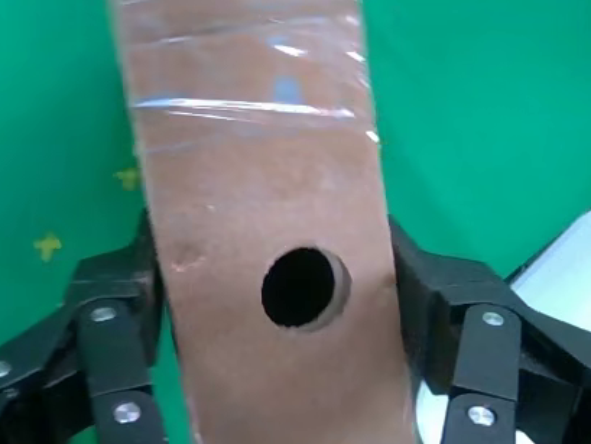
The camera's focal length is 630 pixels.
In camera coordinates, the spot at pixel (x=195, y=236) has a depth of 14.0 cm.
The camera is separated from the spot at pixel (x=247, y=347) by 14.4 cm.
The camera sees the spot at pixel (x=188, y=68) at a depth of 13.5 cm.
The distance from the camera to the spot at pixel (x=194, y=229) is 13.9 cm.
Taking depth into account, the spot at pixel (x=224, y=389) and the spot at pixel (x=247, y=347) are 1.1 cm apart.
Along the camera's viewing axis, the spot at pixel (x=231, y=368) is 14.4 cm out.
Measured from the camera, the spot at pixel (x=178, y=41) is 13.4 cm away.
